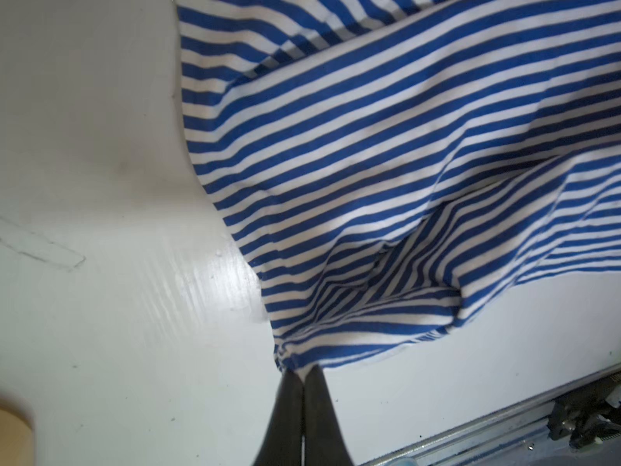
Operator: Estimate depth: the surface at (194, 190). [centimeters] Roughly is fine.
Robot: Approximately 13 cm
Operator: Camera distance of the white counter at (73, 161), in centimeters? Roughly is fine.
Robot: Approximately 11 cm
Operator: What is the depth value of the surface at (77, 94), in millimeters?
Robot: Approximately 107 mm
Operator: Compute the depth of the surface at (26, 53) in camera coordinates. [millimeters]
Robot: Approximately 99 mm
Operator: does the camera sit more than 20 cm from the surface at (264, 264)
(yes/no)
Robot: No
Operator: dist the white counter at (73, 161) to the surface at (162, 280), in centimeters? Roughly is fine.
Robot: Approximately 7 cm
